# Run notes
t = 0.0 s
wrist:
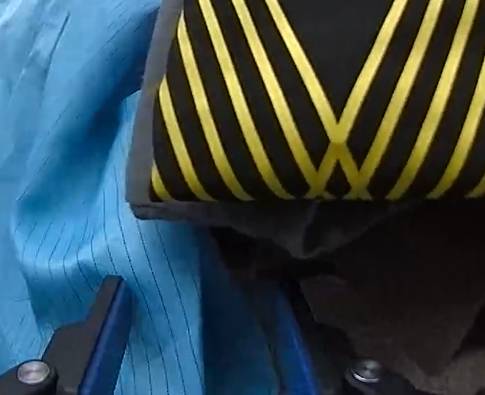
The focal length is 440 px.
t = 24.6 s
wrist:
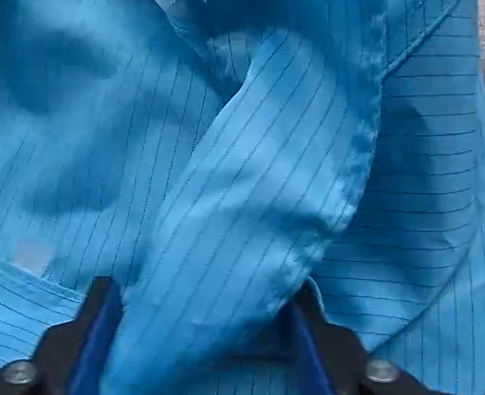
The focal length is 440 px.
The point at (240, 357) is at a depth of 121 mm.
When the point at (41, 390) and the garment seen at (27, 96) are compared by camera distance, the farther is the garment seen at (27, 96).
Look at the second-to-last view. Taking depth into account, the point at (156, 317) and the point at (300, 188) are 67 mm apart.
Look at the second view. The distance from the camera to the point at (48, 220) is 146 mm.
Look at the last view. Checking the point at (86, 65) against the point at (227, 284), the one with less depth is the point at (227, 284).
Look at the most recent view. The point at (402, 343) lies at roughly 124 mm from the camera.
